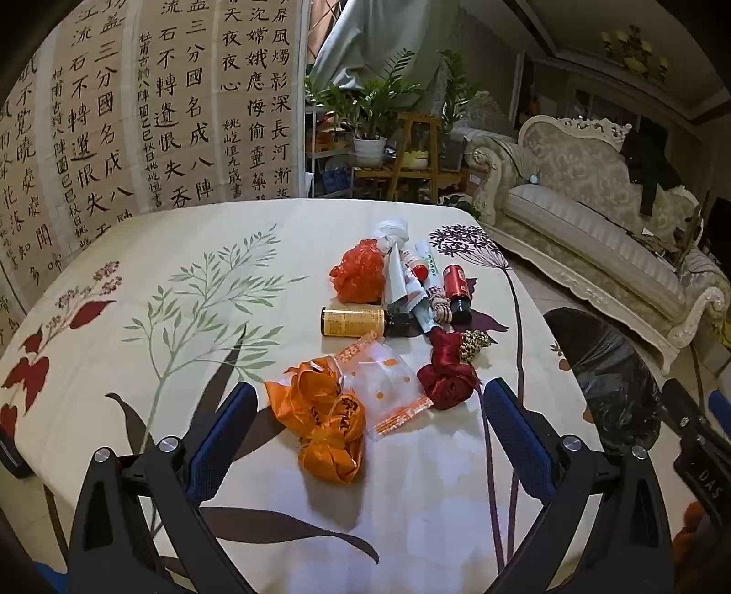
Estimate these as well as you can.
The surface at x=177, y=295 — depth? Roughly 26.1 cm
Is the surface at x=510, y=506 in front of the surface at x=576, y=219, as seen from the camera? Yep
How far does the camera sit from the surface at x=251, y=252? Roughly 33.4 cm
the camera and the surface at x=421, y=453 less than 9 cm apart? Nope
